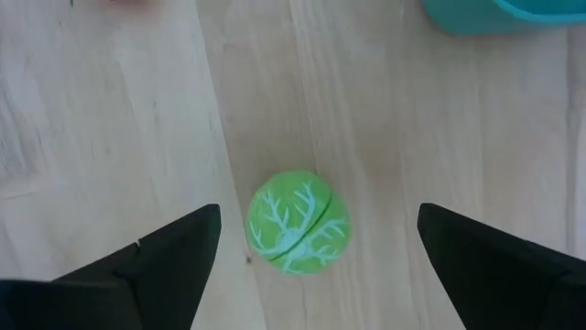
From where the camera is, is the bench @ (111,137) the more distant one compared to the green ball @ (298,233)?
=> Yes.
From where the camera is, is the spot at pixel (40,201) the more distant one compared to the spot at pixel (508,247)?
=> Yes.
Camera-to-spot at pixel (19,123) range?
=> 16.2 cm.
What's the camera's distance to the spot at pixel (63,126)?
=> 16.3 cm.
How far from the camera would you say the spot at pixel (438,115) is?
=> 16.0 cm.
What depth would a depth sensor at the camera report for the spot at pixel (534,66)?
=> 15.5 cm.
